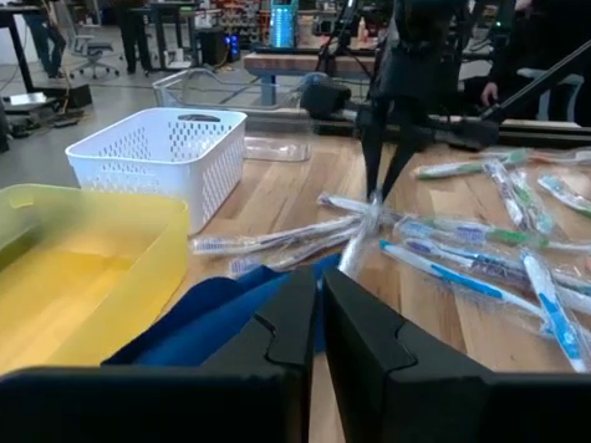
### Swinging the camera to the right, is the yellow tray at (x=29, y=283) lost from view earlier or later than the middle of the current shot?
Earlier

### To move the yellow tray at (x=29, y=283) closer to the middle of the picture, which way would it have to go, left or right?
Right

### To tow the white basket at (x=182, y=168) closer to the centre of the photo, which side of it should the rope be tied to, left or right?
Right

